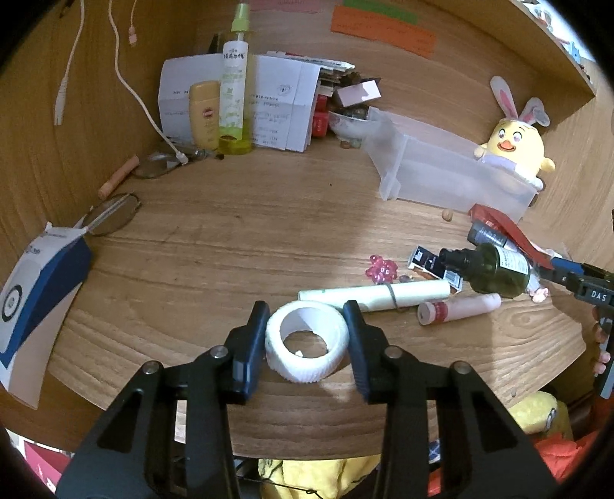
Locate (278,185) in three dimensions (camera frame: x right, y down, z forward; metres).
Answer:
(-0.030, -0.067, 0.245)

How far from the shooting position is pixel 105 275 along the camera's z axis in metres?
0.131

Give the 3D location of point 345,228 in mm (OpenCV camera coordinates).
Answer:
(34, -18, 204)

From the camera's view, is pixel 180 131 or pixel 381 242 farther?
pixel 180 131

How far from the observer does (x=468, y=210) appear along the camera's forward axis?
25.8 cm

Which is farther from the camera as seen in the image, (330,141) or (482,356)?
(330,141)

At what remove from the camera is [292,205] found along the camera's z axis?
0.719 feet

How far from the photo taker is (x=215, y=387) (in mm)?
58

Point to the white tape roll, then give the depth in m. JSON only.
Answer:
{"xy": [307, 347], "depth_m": 0.121}

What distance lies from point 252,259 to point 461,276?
0.542 feet

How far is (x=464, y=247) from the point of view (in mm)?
209

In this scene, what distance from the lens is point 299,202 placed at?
0.739 ft

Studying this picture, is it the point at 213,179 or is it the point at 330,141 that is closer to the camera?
the point at 213,179

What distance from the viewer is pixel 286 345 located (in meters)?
0.119

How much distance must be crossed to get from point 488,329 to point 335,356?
0.449ft

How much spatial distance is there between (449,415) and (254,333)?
79 mm

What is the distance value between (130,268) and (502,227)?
35.7cm

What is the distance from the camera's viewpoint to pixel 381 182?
0.840 ft
